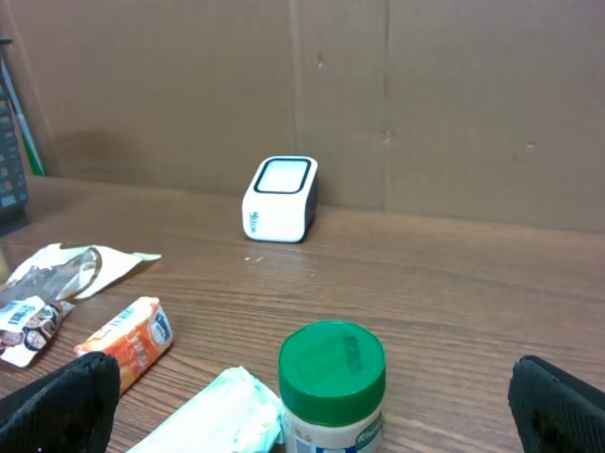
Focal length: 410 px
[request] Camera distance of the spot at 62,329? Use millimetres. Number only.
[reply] 421
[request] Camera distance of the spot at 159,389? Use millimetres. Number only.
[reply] 339
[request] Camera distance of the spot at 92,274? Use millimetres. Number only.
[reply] 462
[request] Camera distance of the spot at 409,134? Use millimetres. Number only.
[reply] 577
